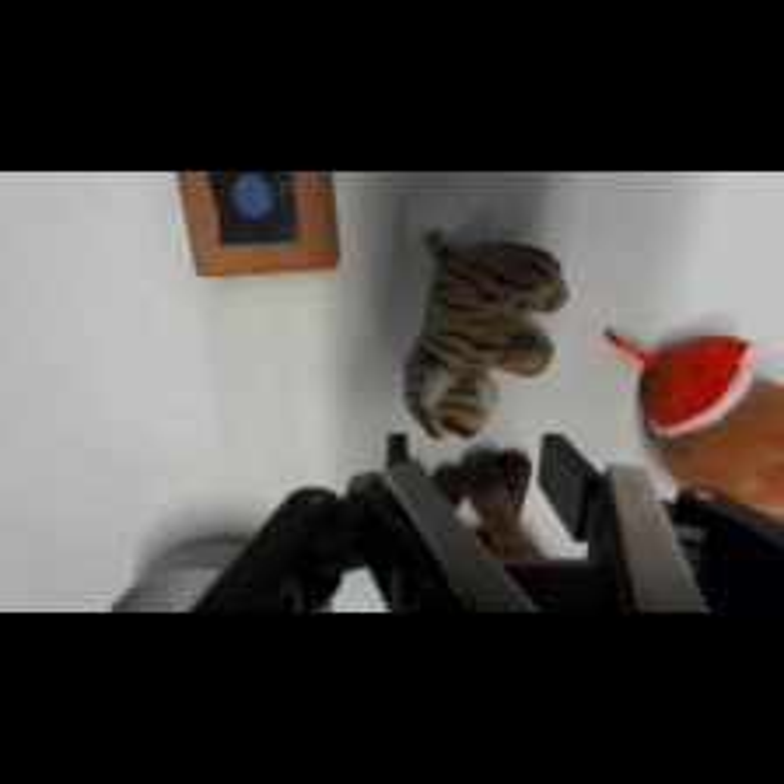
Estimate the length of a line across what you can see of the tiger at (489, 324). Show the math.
Actual size ≈ 12.7 cm
Edge pixels: (472, 437), (502, 243)
Size in pixels = √((502 − 472)² + (437 − 243)²) = 196 px
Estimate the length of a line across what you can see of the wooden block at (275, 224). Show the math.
Actual size ≈ 8.9 cm
Edge pixels: (190, 224), (334, 224)
Size in pixels = 334 − 190 = 144 px
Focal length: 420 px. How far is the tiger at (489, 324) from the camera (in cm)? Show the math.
Distance from the camera = focal length × actual size ÷ size in pixels = 420 × 12.7 ÷ 196 = 27.2 cm
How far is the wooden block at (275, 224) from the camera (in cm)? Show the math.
Distance from the camera = focal length × actual size ÷ size in pixels = 420 × 8.9 ÷ 144 = 26.0 cm
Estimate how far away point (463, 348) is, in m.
0.273
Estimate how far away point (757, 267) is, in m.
0.309
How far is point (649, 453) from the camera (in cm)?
35.5
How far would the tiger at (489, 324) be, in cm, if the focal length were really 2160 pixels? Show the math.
Distance from the camera = focal length × actual size ÷ size in pixels = 2160 × 12.7 ÷ 196 = 140.0 cm
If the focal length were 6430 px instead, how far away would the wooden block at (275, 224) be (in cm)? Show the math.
Distance from the camera = focal length × actual size ÷ size in pixels = 6430 × 8.9 ÷ 144 = 397.4 cm
